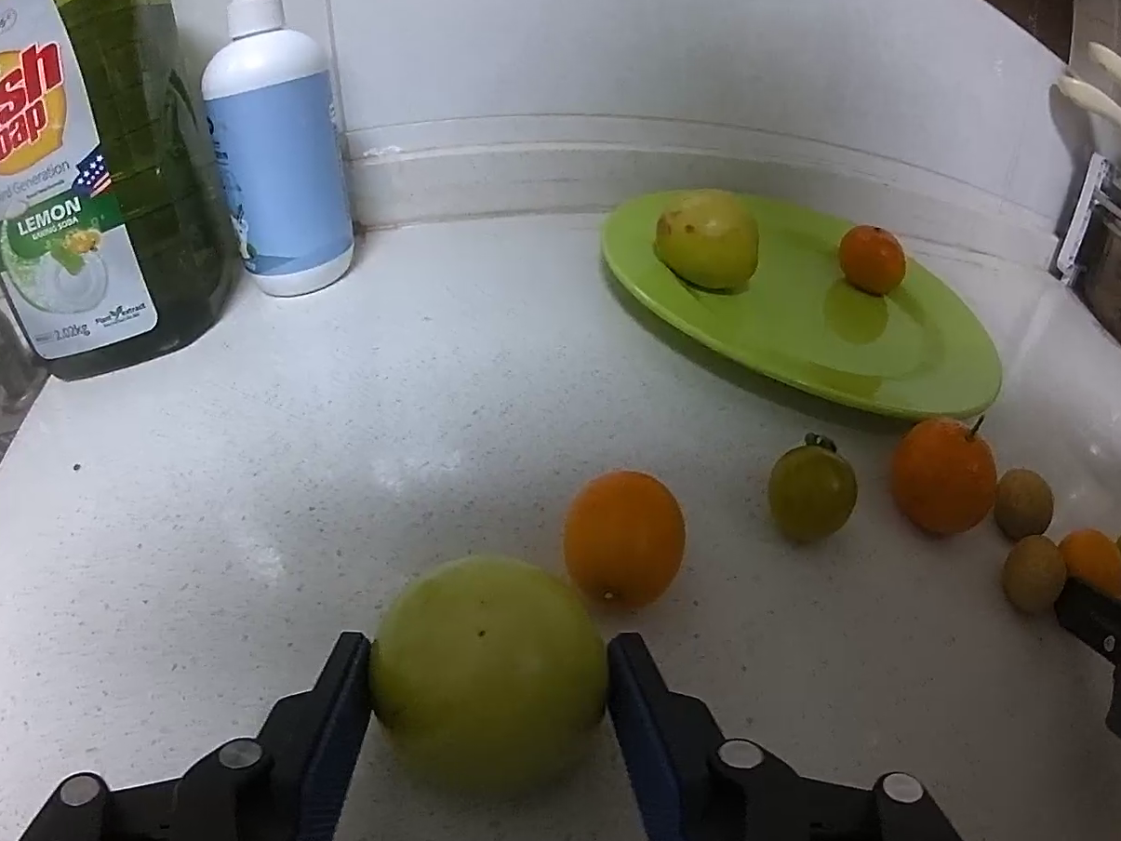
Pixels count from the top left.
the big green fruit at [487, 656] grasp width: 4 centimeters.
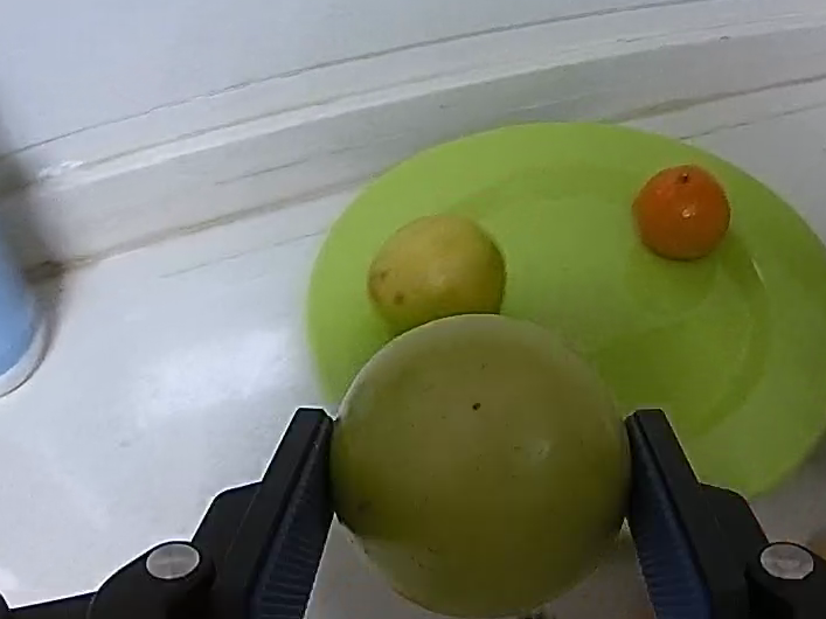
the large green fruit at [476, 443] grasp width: 4 centimeters.
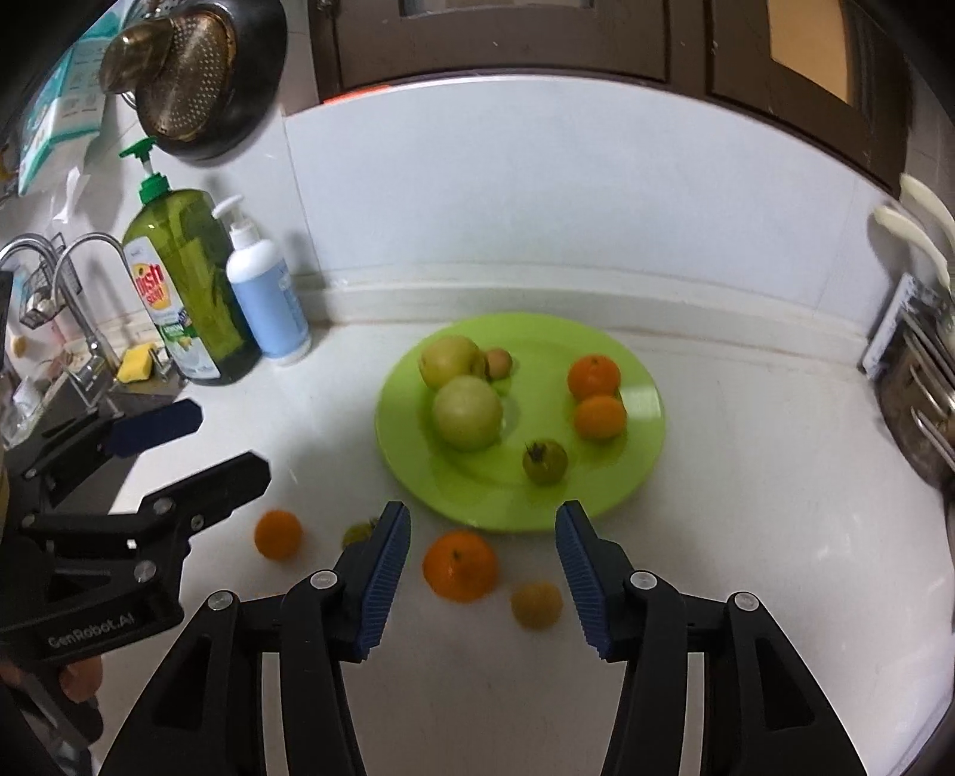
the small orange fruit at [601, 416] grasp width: 4 centimeters.
